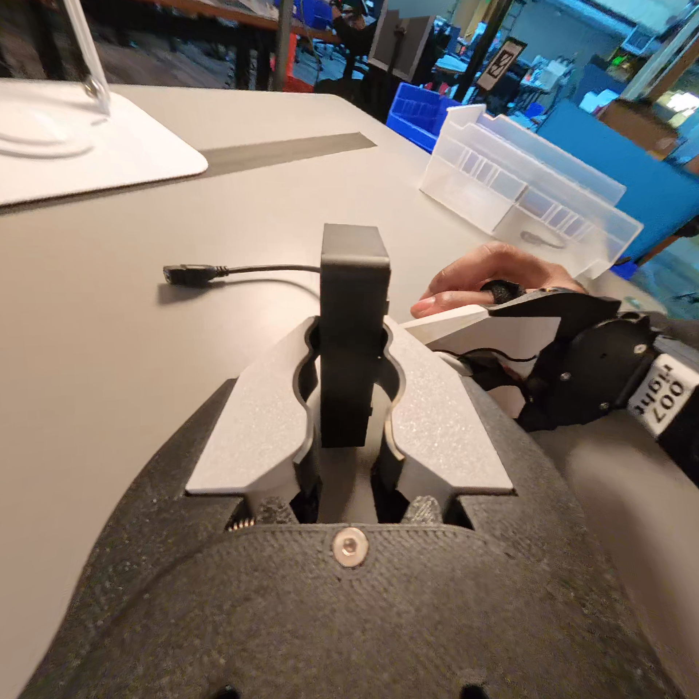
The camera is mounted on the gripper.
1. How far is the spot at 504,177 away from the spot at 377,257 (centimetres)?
40.7 centimetres.
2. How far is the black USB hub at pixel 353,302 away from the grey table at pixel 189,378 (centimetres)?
12.0 centimetres.
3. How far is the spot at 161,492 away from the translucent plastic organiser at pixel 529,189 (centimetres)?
48.9 centimetres.
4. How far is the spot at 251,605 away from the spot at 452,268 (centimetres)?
19.6 centimetres.
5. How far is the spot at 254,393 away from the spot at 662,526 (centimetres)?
32.3 centimetres.
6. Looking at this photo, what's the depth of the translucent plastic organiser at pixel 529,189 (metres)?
0.386 metres.
